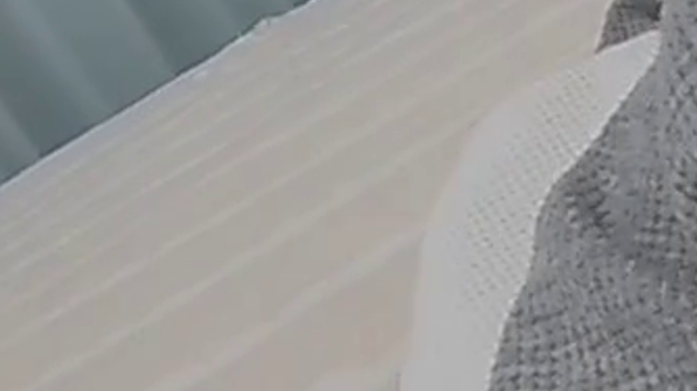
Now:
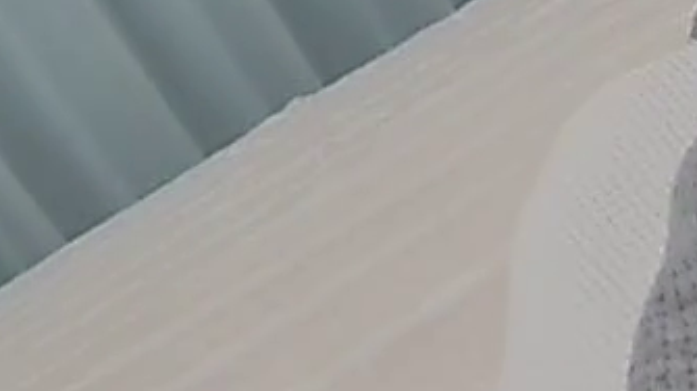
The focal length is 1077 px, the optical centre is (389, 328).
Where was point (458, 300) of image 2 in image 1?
[392, 261]
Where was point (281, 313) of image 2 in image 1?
[240, 258]
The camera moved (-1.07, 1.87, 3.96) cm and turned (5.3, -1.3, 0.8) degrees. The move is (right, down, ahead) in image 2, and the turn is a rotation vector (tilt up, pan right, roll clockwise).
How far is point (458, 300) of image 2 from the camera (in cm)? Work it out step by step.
Match in image 1: (392, 261)
Lens distortion: small
Without the rotation = (392, 261) rotated by (-5.3, 1.3, -0.8) degrees = (416, 361)
Shift in y = 361 − 300 = 61 px
Pixels from centre = 361 − 328 = 33 px
Depth = (focal length × move down − pixels from centre × move ahead) / shift = (1077 × 1.87 − 33 × 3.96) / 61 = (2013.99 − 130.68) / 61 = 1883.31 / 61 = 30.9 cm
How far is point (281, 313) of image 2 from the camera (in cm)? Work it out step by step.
Match in image 1: (240, 258)
Lens distortion: small
Without the rotation = (240, 258) rotated by (-5.3, 1.3, -0.8) degrees = (265, 360)
Shift in y = 360 − 313 = 47 px
Pixels from centre = 360 − 328 = 32 px
Depth = (focal length × move down − pixels from centre × move ahead) / shift = (1077 × 1.87 − 32 × 3.96) / 47 = (2013.99 − 126.72) / 47 = 1887.27 / 47 = 40.2 cm
